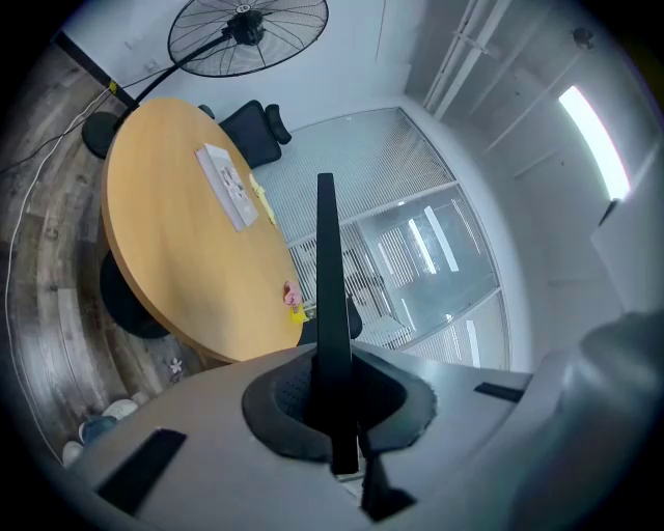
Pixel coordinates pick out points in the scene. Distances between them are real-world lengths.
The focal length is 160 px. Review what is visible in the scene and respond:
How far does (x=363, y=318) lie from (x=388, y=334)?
234mm

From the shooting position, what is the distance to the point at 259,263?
514 millimetres

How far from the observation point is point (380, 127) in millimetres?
1232

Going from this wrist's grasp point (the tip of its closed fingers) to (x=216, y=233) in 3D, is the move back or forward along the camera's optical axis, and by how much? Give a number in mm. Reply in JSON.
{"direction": "forward", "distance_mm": 210}

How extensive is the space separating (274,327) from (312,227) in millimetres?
852

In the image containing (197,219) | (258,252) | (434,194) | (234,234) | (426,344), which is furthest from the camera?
(434,194)

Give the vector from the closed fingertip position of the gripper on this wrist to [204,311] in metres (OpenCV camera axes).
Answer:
(-0.221, 0.026, 0.103)

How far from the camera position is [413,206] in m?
1.174

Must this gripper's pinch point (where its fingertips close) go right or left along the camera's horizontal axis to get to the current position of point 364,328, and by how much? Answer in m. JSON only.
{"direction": "right", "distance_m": 0.227}

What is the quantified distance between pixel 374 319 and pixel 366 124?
180.9cm

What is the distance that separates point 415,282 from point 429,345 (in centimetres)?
52.9

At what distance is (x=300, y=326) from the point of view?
64.5 centimetres

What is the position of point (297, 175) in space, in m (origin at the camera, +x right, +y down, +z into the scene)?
(-0.296, -0.738, 1.185)

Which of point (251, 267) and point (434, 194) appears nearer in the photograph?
point (251, 267)

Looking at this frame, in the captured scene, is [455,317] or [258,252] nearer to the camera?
[258,252]

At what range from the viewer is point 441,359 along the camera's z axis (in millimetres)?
1033

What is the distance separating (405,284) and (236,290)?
3.653ft

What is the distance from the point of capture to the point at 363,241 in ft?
3.799

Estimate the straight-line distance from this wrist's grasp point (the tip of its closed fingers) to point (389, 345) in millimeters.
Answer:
1204

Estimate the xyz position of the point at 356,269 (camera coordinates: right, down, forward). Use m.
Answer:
(0.173, 0.036, 1.140)

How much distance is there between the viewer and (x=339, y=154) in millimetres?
1201

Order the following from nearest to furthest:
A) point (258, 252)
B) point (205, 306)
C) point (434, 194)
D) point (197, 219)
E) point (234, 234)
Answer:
point (205, 306) → point (197, 219) → point (234, 234) → point (258, 252) → point (434, 194)

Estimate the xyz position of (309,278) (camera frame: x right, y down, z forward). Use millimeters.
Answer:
(-169, 104, 1131)

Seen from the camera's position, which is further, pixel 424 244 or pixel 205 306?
pixel 424 244

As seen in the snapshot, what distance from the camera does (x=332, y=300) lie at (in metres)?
0.092

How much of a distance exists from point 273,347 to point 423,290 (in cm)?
114.0

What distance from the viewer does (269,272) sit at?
568 millimetres
